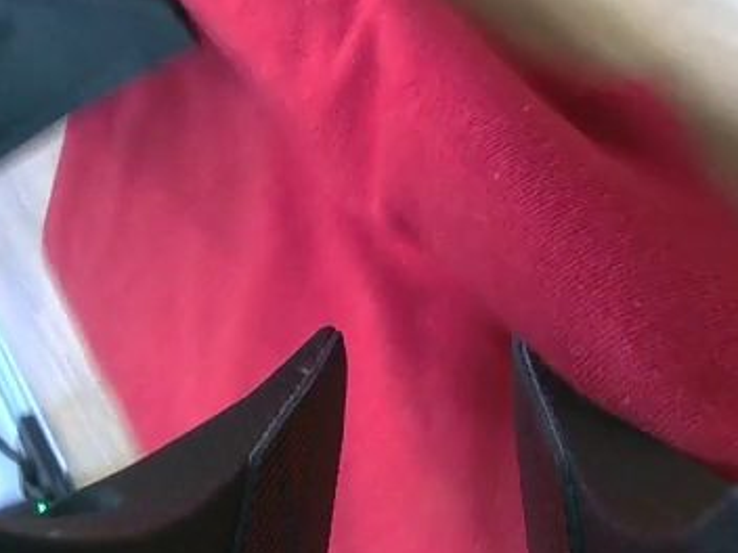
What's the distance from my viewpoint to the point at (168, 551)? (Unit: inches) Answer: 2.5 in.
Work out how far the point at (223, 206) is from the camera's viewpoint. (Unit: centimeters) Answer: 23.1 cm.
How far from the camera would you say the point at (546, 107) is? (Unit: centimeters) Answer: 12.6 cm.
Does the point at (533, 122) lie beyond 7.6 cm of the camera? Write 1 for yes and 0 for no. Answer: 1
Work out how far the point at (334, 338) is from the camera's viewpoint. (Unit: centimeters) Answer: 14.2 cm.
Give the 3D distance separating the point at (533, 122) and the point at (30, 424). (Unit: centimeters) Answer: 60.3 cm.
